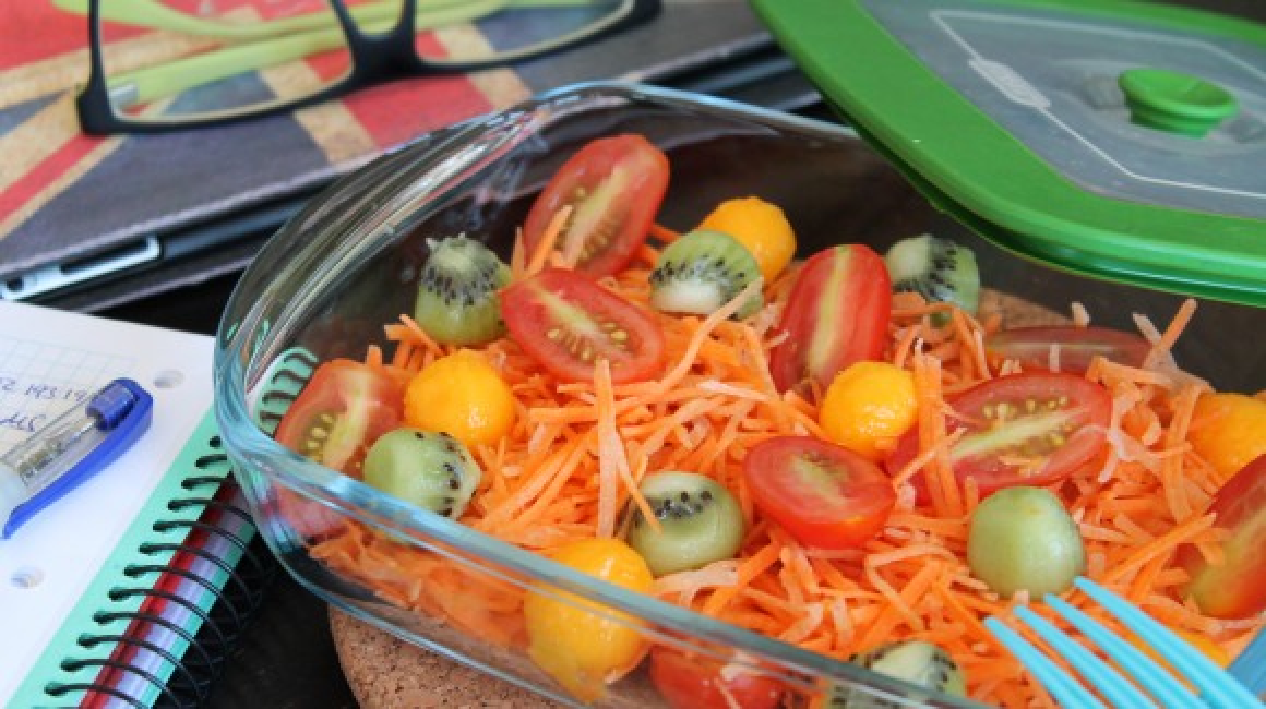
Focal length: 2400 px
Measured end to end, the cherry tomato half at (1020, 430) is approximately 3.8 cm.
